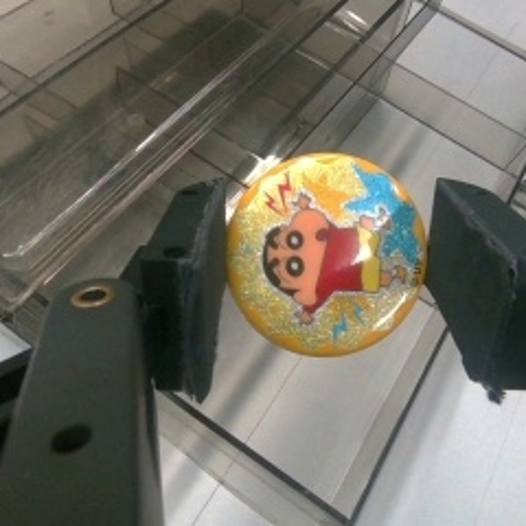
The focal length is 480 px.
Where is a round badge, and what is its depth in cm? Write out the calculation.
Location: (325, 231)
Edges: (326, 154), (326, 353)
Size in the image = 353 − 154 = 199 px
Real size ≈ 4.2 cm
Depth = focal length × real size / size in the image = 480 × 4.2 / 199 = 10.1 cm
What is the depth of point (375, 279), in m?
0.097
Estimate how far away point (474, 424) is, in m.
0.202
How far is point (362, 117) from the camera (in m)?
0.283
